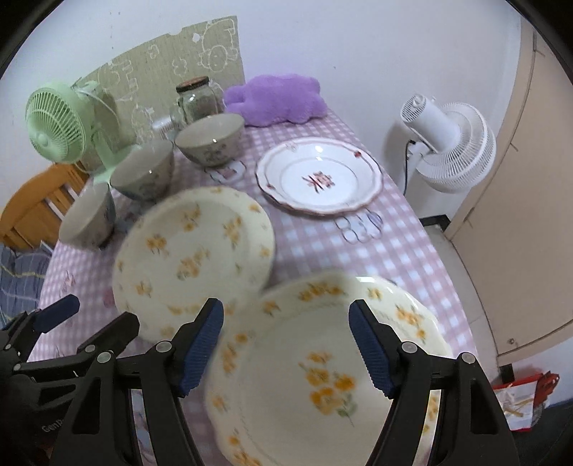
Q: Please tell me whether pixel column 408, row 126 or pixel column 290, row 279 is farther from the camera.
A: pixel column 408, row 126
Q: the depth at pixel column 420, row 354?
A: 6.4cm
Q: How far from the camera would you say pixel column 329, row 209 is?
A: 24.6cm
